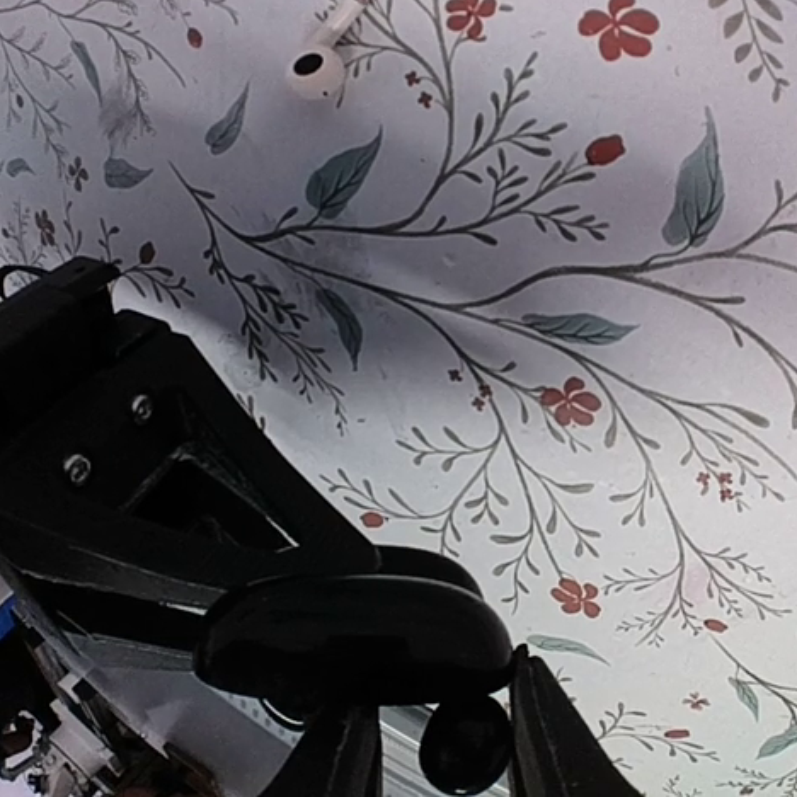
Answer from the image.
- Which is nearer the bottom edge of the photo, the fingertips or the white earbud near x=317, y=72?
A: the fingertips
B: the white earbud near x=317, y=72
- A: the fingertips
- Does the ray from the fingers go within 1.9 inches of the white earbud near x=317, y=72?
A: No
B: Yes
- A: No
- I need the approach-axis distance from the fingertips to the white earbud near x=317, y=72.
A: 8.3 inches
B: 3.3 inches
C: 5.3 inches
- B: 3.3 inches
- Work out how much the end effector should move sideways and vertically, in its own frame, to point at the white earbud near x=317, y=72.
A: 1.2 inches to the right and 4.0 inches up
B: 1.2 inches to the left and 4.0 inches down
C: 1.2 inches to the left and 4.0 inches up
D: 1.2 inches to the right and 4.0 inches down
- C: 1.2 inches to the left and 4.0 inches up
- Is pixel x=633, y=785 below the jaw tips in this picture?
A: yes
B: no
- A: yes
